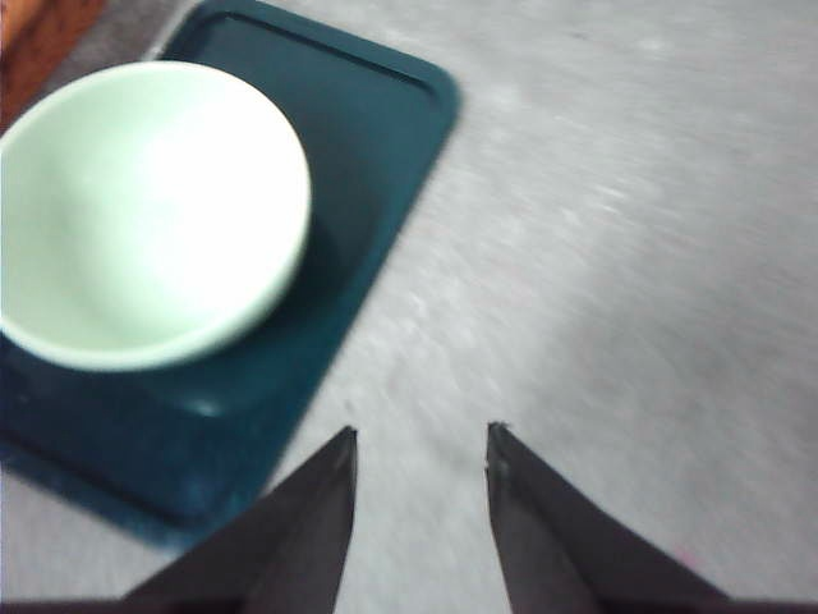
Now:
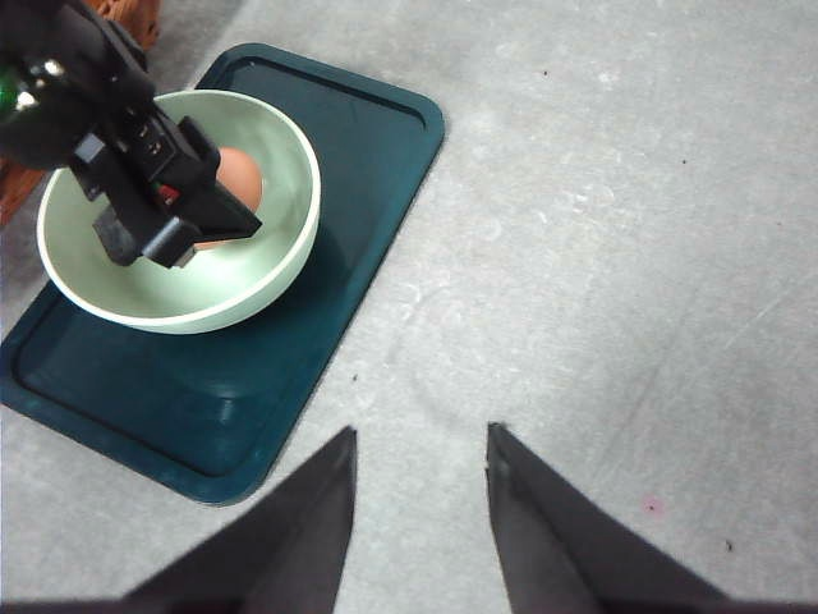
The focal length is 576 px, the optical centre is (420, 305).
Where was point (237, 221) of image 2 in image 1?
moved
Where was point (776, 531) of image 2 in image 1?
out of view
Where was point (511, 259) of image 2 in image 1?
[532, 266]
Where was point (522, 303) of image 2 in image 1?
[543, 321]
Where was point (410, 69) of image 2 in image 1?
[418, 29]
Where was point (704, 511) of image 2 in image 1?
[746, 573]
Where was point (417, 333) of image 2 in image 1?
[421, 354]
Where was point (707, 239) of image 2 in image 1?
[762, 247]
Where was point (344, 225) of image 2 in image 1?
[338, 222]
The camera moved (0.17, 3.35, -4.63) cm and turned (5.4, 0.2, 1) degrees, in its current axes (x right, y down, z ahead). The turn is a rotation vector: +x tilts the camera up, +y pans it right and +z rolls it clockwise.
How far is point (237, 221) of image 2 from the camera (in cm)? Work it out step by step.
In image 1: it moved, so can't triangulate
Depth by eye: about 28.5 cm
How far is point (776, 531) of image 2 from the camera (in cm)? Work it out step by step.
In image 1: out of view, so can't triangulate
Depth by eye: about 27.2 cm
